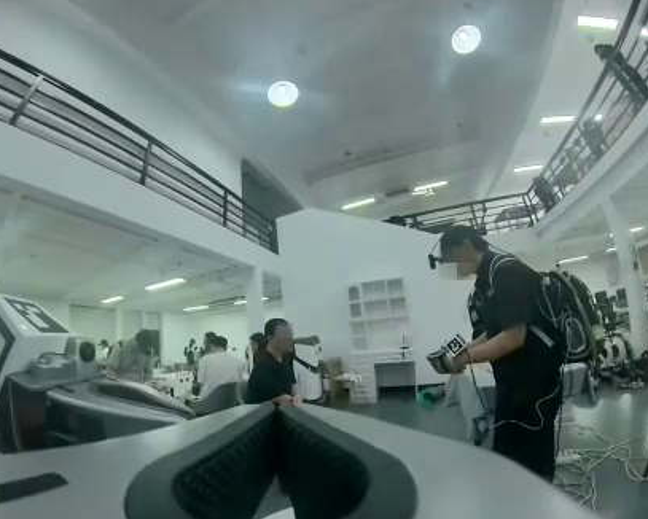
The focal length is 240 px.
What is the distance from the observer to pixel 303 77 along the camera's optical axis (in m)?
4.295

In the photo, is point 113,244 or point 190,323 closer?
point 113,244

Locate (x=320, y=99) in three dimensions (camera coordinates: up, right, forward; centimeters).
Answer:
(349.6, 4.2, 486.4)

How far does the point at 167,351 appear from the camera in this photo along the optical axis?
21.444 ft

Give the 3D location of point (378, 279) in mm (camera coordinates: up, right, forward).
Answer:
(-354, 991, 4434)

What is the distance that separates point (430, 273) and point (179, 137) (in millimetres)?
4926

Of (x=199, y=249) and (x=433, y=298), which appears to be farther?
(x=433, y=298)

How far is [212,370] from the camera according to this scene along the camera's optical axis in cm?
194.5

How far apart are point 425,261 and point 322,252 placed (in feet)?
6.449

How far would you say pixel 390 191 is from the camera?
8.734 metres

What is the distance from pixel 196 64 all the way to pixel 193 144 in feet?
4.926

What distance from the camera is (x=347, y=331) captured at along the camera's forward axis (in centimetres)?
433.1

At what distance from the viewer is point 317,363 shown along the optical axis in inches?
138.79

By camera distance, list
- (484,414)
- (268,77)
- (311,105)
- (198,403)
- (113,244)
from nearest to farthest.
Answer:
(484,414)
(198,403)
(113,244)
(268,77)
(311,105)

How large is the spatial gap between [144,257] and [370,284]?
4.084 metres

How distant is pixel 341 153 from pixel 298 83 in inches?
95.27

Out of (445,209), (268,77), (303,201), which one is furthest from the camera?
(303,201)

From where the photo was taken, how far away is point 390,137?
6340mm

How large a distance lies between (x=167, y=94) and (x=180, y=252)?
2.893m

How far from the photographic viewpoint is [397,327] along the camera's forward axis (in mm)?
4115

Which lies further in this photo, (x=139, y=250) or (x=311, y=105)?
(x=311, y=105)

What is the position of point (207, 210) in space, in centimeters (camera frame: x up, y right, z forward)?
(84.1, -189.2, 366.1)

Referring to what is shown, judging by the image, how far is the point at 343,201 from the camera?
342.19 inches
